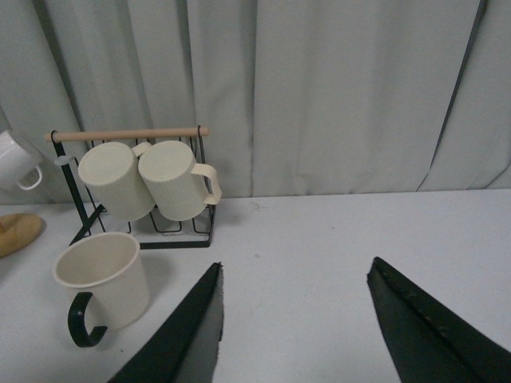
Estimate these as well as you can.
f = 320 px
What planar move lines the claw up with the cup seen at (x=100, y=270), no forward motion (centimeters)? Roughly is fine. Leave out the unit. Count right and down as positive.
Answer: -21, 22
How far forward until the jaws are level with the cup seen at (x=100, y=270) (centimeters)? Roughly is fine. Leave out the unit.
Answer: 23
